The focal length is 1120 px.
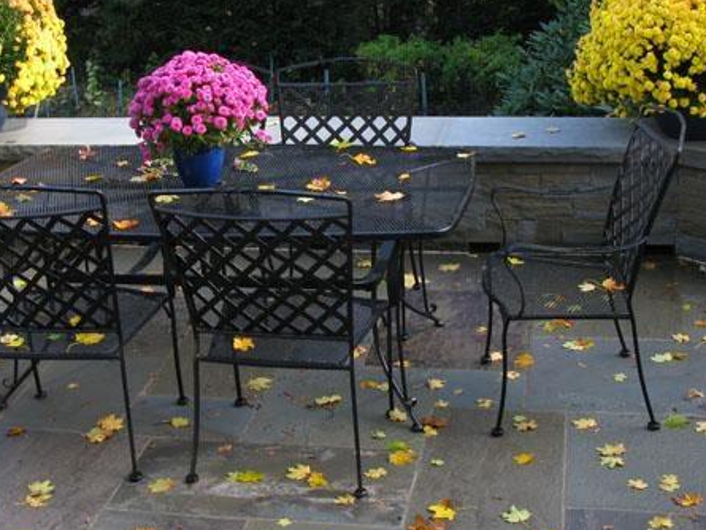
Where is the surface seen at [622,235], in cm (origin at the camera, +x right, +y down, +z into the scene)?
(96, -11, 401)

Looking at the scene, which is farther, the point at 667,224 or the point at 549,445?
the point at 667,224

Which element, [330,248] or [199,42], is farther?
[199,42]

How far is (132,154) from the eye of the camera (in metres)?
4.62

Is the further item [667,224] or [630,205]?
[667,224]

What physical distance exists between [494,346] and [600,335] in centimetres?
43

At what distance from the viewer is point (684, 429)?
3.70 meters

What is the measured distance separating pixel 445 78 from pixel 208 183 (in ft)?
17.7

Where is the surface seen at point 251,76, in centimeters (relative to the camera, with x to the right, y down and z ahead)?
(-36, -68, 397)

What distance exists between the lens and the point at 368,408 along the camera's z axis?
12.9 feet

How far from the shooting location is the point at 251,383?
415 centimetres

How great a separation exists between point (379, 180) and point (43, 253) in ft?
4.38

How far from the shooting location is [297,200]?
12.6ft

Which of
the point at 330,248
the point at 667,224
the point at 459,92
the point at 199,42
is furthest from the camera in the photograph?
the point at 199,42

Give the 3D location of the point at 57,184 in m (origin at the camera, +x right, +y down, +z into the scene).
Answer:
(-1.13, -0.31, 4.21)

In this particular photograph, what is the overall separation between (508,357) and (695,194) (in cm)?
144

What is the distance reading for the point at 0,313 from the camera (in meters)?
3.55

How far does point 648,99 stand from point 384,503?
243 cm

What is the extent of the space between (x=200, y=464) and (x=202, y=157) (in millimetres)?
1076

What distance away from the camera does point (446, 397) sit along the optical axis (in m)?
3.99

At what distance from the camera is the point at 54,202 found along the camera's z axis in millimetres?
4030

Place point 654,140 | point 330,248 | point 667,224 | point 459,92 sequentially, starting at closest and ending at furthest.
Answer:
point 330,248 → point 654,140 → point 667,224 → point 459,92

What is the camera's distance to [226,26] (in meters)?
12.6
